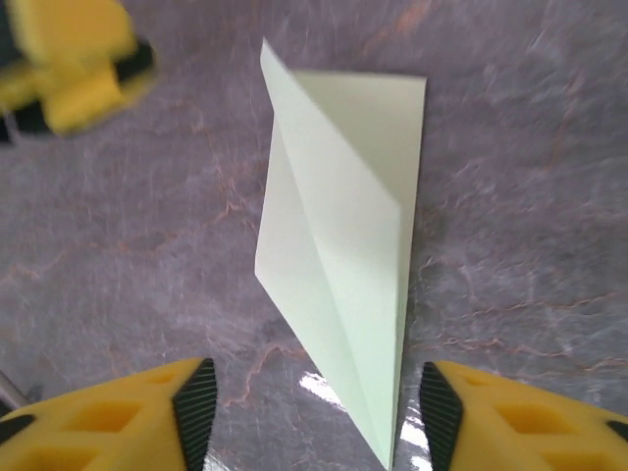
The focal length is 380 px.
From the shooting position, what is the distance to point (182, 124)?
283 mm

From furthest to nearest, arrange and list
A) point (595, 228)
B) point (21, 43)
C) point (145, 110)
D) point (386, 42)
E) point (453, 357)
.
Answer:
point (145, 110)
point (386, 42)
point (453, 357)
point (595, 228)
point (21, 43)

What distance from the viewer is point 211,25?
0.27 m

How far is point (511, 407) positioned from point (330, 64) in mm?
197

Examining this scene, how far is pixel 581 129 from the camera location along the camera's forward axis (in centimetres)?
15.3

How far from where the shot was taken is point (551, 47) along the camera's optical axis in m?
0.16

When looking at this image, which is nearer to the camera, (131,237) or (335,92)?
(335,92)

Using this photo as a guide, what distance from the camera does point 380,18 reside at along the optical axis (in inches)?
7.97

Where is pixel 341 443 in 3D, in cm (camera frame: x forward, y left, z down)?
(20.1, -1.3, 11.1)

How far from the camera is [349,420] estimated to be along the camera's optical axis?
199 mm

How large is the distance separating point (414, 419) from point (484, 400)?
0.417ft

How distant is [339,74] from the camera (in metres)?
0.21

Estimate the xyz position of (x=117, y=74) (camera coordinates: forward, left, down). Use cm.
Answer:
(18.4, 9.7, -7.6)

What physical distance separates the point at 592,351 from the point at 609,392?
15 mm

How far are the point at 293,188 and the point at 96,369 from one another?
0.812 ft

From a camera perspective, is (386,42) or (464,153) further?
(386,42)

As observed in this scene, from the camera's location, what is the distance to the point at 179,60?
0.29 metres
